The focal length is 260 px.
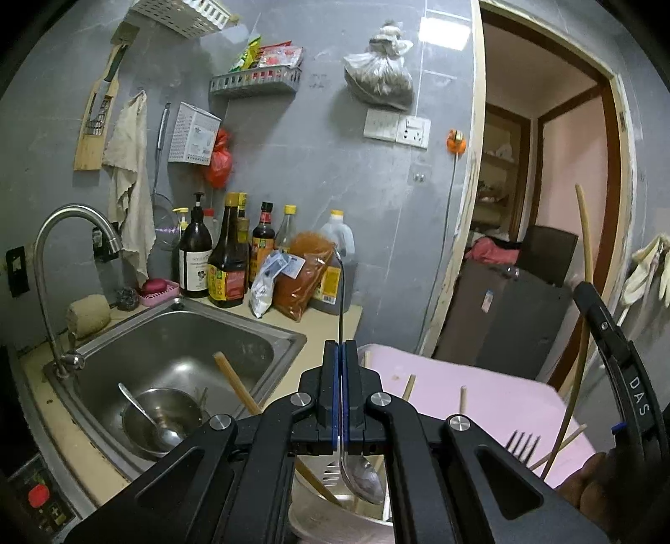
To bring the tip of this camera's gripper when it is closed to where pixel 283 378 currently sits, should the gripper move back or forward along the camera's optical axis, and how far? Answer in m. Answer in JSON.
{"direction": "forward", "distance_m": 0.258}

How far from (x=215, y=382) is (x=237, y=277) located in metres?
0.251

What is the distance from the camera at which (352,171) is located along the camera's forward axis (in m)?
0.637

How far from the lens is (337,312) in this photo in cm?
64.1

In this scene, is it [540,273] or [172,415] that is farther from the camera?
[540,273]

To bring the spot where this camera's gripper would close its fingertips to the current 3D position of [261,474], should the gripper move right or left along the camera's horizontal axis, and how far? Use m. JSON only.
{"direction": "left", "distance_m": 0.018}

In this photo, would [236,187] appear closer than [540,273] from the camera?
Yes

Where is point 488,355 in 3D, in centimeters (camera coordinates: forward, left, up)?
(105.2, -73.6, -35.1)

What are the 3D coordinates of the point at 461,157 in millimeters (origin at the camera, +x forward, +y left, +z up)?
(570, -333, 334)

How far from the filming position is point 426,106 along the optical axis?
54.5 cm

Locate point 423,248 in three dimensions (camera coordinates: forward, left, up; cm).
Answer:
(65.9, -23.2, 9.2)

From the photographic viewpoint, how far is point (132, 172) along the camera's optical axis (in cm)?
36.5

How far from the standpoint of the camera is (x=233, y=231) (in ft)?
1.819

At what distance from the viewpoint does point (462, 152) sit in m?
0.557

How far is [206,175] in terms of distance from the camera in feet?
2.056

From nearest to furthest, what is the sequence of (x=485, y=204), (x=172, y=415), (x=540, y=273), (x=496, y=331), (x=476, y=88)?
(x=172, y=415) < (x=476, y=88) < (x=496, y=331) < (x=540, y=273) < (x=485, y=204)

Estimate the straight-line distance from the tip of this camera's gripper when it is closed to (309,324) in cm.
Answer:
45.9

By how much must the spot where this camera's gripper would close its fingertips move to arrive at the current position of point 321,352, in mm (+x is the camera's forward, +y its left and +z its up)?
(352, 28, -100)

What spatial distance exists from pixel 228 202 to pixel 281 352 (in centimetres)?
34.7

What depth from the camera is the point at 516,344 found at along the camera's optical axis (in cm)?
101.5

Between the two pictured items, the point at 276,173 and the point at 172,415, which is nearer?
the point at 172,415

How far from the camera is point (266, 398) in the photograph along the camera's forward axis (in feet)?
1.096

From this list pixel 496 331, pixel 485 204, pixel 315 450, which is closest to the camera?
pixel 315 450

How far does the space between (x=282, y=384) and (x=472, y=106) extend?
81.4cm

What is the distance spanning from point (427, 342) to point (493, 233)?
1427mm

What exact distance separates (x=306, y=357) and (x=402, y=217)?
427mm

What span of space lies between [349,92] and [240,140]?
0.360 m
